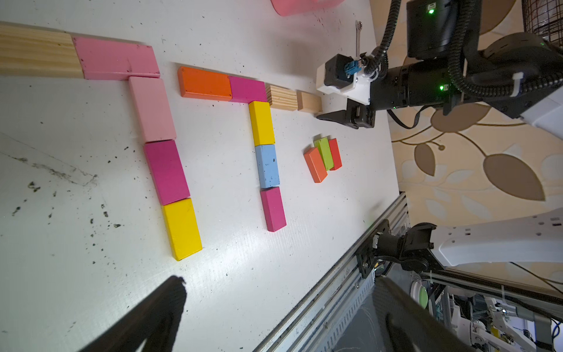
Operator: How wide should I open the fingers to get around the orange bar block near column 202, row 84?
Robot: 3.2 cm
Operator: Depth check: which is nearer the camera, the wood bar block near column 55, row 55 or the blue block near column 266, row 159?
Robot: The wood bar block
Operator: Along its longest axis, how long is the orange bar block near column 202, row 84?
Robot: 6.1 cm
